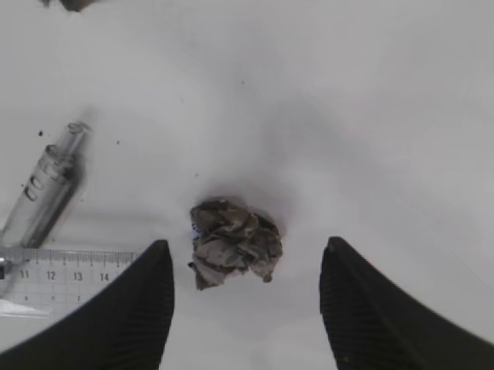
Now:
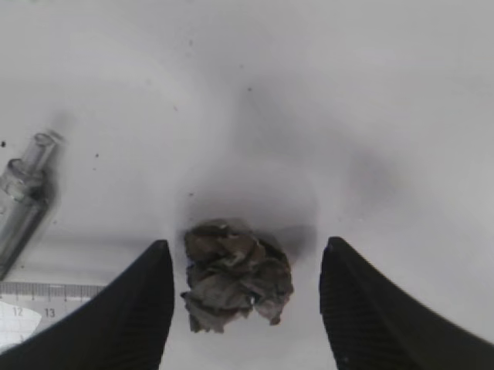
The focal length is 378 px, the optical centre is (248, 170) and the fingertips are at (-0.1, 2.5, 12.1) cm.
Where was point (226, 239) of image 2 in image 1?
[226, 211]
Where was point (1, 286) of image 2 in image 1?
[37, 253]
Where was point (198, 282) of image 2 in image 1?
[203, 245]
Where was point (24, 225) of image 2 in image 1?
[57, 201]
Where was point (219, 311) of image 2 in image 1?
[220, 268]
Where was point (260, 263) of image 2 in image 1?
[254, 230]
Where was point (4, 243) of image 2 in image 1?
[39, 217]
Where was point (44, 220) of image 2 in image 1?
[72, 198]
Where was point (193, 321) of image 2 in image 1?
[199, 279]
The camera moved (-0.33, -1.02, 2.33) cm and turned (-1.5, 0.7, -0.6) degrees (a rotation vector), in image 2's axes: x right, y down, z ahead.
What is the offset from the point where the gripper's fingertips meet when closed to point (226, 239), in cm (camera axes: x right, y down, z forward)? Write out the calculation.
In image 1: (226, 211)
Lens distortion: small
With the camera's turn undone = (226, 211) rotated by (1.5, -0.7, 0.6) degrees = (221, 201)
Parallax in y = 201 - 239 = -38 px
Pixels from centre = 201 - 170 = 31 px
Depth = (focal length · move down - pixels from centre · move ahead) / parallax = (378 · (-1.02) - 31 · 2.33) / (-38) = (-385.56 - 72.23) / (-38) = -457.79 / (-38) = 12.0 cm
Right of the camera = (x - centre x) · depth / focal length = (226 - 248) · 12.0 / 378 = -0.7 cm
Down from the camera = (y - centre y) · depth / focal length = (239 - 170) · 12.0 / 378 = 2.2 cm
Offset = (right, down, depth) - fingertips = (-0.7, 2.2, 12.0) - (-0.1, 2.5, 12.1) = (-0.6, -0.3, -0.1) cm
Between the fingers? yes
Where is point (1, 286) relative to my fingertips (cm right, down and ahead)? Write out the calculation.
In image 1: (37, 253)
Lens distortion: small
With the camera's turn undone = (37, 253) rotated by (1.5, -0.7, 0.6) degrees = (31, 241)
Parallax in y = 241 - 286 = -45 px
Pixels from centre = 241 - 170 = 71 px
Depth = (focal length · move down - pixels from centre · move ahead) / parallax = (378 · (-1.02) - 71 · 2.33) / (-45) = (-385.56 - 165.43) / (-45) = -550.99 / (-45) = 12.2 cm
Right of the camera = (x - centre x) · depth / focal length = (1 - 248) · 12.2 / 378 = -8.0 cm
Down from the camera = (y - centre y) · depth / focal length = (286 - 170) · 12.2 / 378 = 3.7 cm
Offset = (right, down, depth) - fingertips = (-8.0, 3.7, 12.2) - (-0.1, 2.5, 12.1) = (-7.9, 1.2, 0.1) cm
Between the fingers? no
